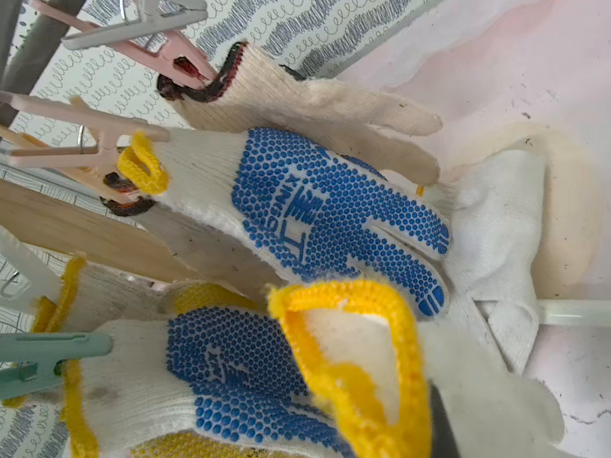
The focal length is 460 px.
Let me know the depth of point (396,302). approx. 9.7 cm
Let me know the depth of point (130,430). approx. 22.9 cm
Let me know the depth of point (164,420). approx. 23.1 cm
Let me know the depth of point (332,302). approx. 10.9 cm
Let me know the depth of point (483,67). approx. 37.2 cm
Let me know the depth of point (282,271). approx. 24.3 cm
